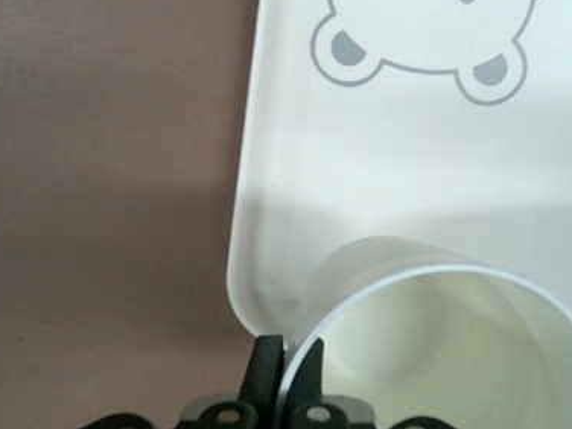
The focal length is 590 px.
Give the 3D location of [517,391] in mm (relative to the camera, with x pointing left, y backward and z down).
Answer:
(-73, -184, 55)

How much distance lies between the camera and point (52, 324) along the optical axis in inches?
10.83

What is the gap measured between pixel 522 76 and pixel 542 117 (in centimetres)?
2.0

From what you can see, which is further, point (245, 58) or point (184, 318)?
point (184, 318)

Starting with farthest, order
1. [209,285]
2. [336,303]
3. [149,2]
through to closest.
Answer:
[209,285] > [149,2] > [336,303]

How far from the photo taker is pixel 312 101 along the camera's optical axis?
0.25 metres

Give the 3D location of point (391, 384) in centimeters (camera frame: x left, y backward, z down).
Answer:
(-3.9, -21.9, 6.2)

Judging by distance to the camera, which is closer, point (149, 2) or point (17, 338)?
point (149, 2)

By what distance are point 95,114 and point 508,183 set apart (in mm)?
183

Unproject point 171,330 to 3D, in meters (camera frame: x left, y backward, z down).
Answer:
(0.052, -0.276, 0.052)

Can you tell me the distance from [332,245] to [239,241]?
4.1cm

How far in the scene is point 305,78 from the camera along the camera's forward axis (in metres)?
0.25

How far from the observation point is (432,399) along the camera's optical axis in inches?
8.25

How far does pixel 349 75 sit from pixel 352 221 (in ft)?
0.21

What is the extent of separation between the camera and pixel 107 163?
258mm

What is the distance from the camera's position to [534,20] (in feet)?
0.79

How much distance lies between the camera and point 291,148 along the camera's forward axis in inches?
9.97

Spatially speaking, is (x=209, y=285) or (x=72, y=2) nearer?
(x=72, y=2)

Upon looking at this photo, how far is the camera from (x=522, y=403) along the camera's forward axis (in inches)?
7.16

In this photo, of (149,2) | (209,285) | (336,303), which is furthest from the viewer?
(209,285)

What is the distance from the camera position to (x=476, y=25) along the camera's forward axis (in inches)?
9.48

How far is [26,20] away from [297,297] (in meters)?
0.16

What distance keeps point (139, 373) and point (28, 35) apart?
0.511 feet
